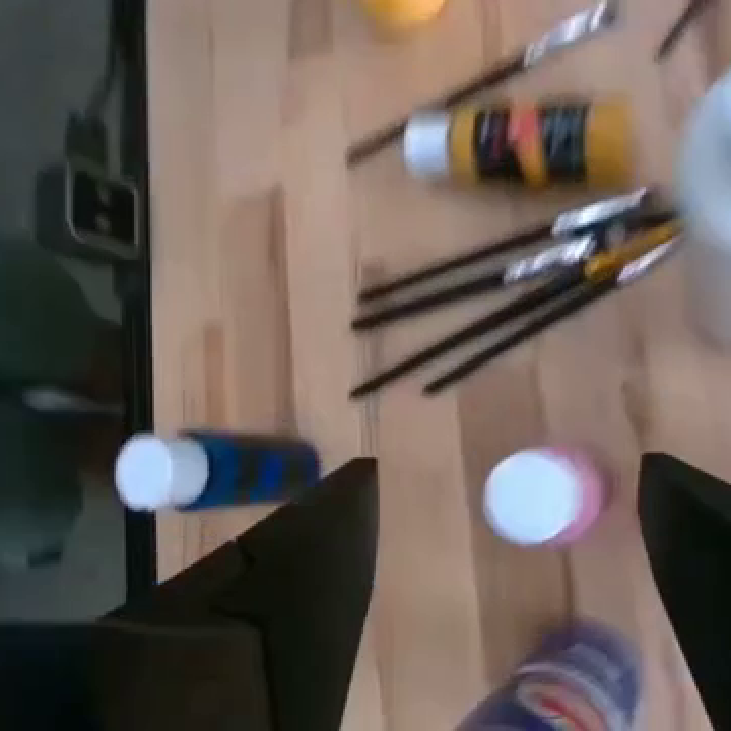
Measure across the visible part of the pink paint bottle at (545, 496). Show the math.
Real size: about 2.7 cm
Edges: (545, 447), (545, 543)
Size in the image = 543 - 447 = 96 px
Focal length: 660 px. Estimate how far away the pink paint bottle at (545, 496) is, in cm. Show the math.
Distance = focal length * real size / size in the image = 660 * 2.7 / 96 = 18.6 cm
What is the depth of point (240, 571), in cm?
6.6
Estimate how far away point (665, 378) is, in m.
0.28
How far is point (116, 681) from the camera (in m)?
0.04
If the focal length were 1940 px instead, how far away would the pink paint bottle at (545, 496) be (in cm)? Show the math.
Distance = focal length * real size / size in the image = 1940 * 2.7 / 96 = 54.6 cm
